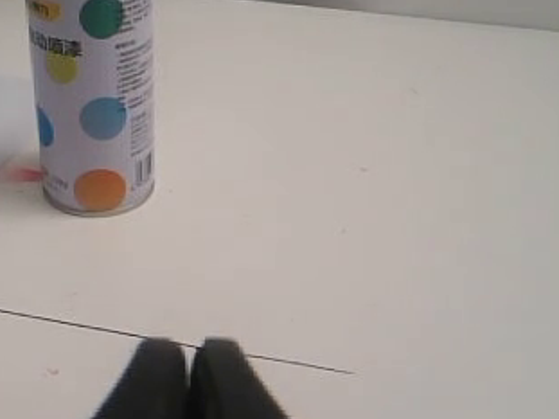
In this picture, how far from the camera is the can at (88, 76)?
approx. 16 in
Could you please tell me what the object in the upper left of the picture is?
A can of spray paint
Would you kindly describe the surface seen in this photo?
It is a pale, off-white flat surface with a thin dark line and a few small marks on it.
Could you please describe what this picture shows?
A white spray paint can with colourful dots stands at the upper left of a pale, mostly bare surface, with dark gripper fingers visible at the bottom edge.
